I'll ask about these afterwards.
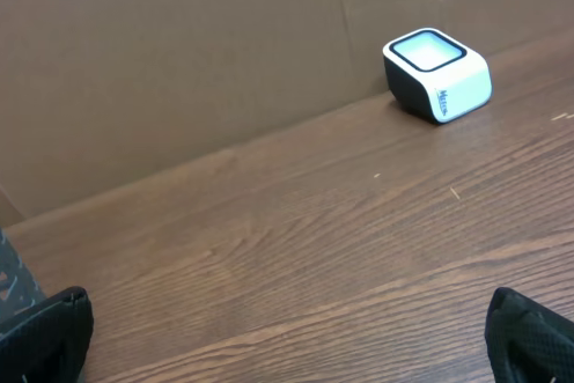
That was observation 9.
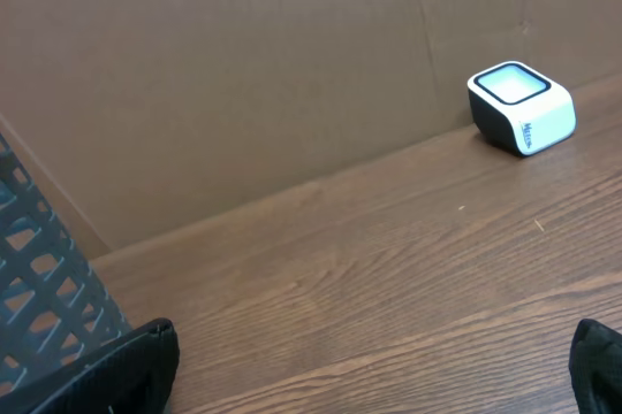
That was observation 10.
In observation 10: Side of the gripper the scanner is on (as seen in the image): right
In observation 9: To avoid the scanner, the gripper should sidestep left.
